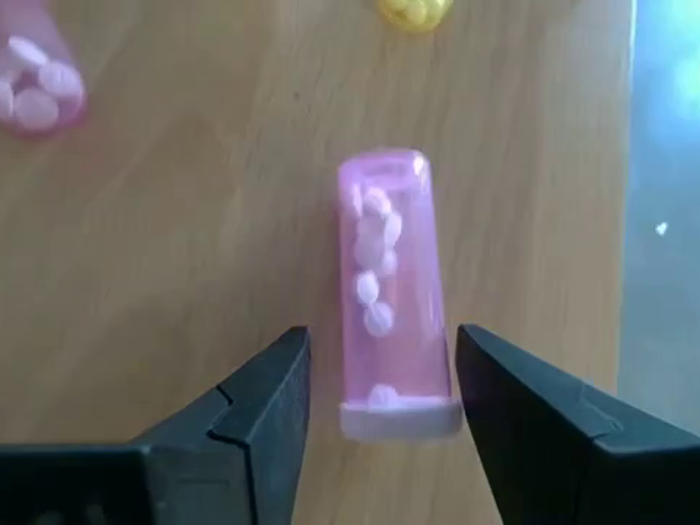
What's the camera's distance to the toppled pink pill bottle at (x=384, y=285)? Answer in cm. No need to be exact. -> 11 centimetres
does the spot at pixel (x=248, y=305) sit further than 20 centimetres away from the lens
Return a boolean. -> false
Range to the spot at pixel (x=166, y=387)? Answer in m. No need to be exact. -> 0.11 metres
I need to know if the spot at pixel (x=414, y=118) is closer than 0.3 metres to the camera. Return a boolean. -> true
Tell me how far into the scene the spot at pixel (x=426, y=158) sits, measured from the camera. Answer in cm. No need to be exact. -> 13 centimetres
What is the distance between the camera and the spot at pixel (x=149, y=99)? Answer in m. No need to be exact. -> 0.12 metres
